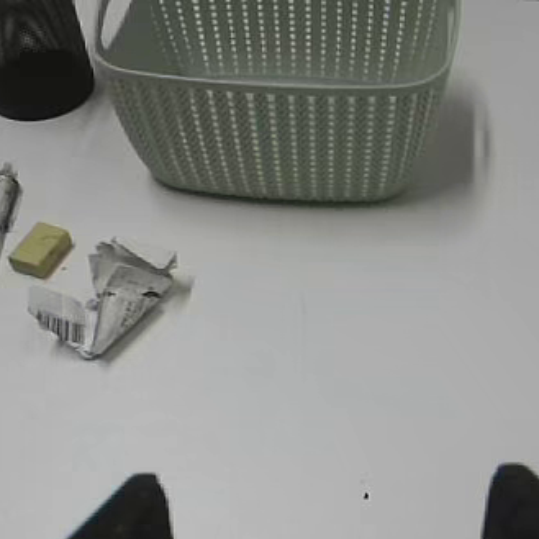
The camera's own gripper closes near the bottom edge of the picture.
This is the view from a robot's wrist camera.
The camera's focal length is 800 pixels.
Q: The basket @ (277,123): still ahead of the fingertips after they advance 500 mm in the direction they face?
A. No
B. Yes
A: A
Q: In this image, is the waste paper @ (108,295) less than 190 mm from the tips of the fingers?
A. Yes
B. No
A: B
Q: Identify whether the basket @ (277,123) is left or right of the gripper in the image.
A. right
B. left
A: B
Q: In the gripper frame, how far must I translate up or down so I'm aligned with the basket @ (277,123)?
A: 9 mm up.
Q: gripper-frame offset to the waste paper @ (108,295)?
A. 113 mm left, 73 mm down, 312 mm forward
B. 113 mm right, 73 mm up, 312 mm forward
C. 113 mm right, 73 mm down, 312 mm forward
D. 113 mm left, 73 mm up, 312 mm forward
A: A
